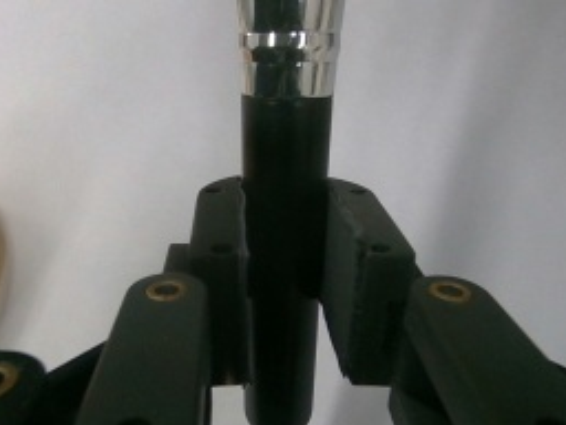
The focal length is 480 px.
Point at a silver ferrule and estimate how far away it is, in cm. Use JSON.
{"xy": [288, 45], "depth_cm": 9.2}
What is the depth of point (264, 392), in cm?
12.2
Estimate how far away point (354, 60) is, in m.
0.207
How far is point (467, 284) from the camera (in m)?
0.083
